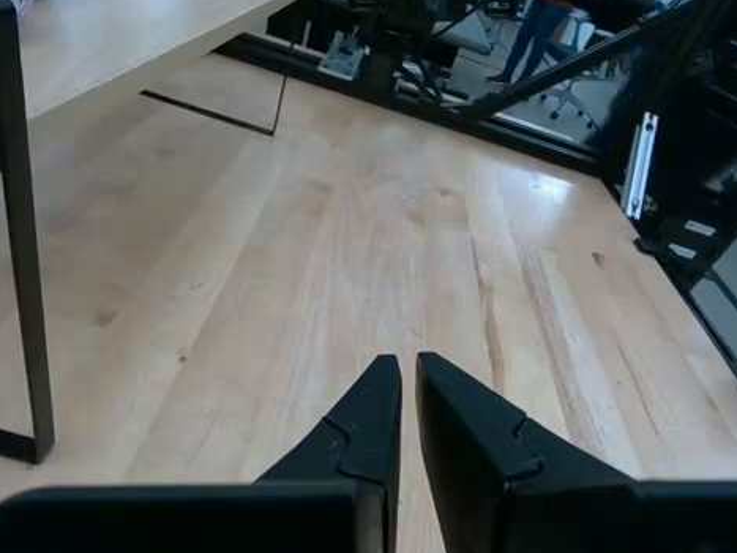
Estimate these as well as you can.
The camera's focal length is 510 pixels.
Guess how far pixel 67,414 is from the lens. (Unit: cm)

Roughly 23 centimeters from the viewpoint.

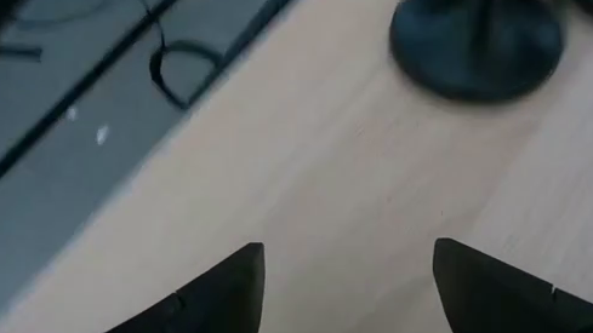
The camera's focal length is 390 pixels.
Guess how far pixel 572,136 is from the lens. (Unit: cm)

Roughly 14 centimeters from the viewpoint.

